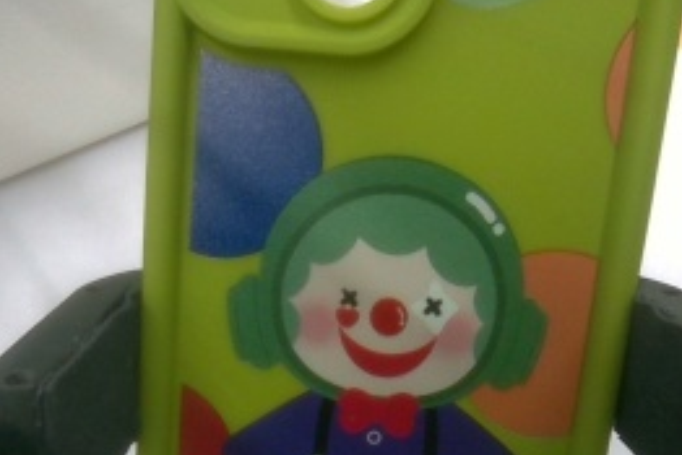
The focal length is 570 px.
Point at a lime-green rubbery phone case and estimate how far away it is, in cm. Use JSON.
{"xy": [409, 110], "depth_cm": 7.5}
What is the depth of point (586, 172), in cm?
7.6
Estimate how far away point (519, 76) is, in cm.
7.4
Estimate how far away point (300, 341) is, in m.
0.081
